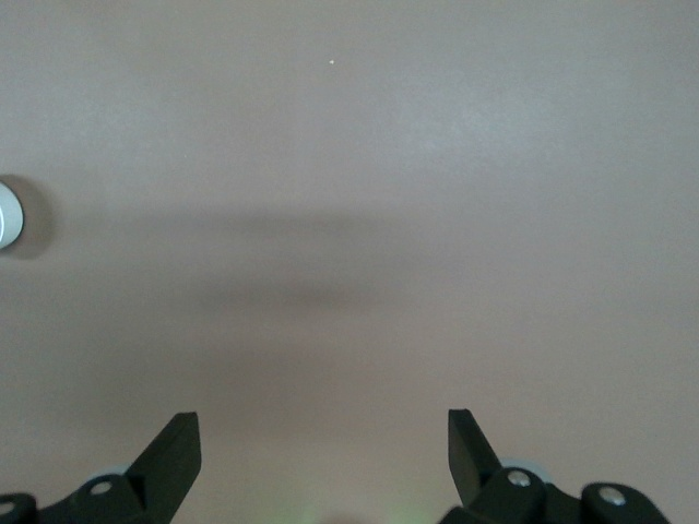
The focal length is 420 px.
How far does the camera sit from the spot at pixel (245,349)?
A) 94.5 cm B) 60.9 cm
B)
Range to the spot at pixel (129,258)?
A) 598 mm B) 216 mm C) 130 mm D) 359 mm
A)
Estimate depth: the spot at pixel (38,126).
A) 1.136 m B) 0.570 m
B)
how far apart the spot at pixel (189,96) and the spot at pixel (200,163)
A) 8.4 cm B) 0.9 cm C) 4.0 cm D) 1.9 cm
A)
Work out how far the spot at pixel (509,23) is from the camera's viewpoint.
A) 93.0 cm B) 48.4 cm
B)
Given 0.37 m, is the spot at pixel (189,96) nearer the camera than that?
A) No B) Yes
A)
